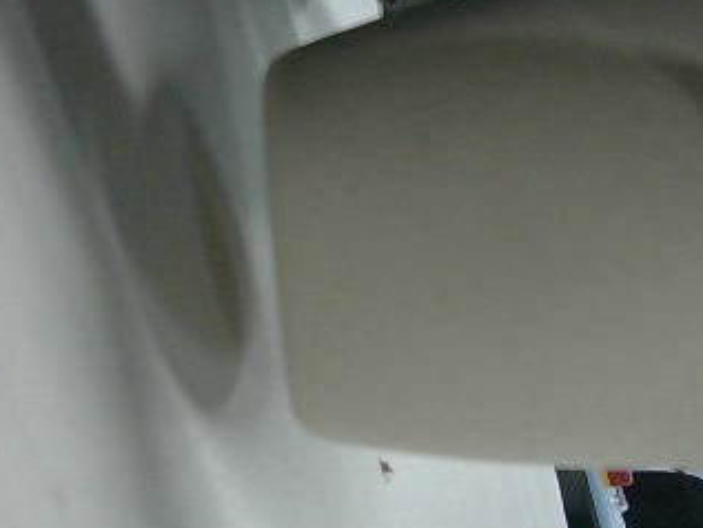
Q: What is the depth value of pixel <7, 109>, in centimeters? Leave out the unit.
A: 10.7
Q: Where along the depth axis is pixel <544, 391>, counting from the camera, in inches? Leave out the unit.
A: 4.1
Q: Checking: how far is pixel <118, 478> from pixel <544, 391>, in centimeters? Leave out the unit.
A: 4.7
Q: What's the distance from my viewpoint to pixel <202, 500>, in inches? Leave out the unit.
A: 5.2
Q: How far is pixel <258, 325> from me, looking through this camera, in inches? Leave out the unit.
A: 6.5
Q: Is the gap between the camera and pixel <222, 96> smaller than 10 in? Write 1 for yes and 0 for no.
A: 1
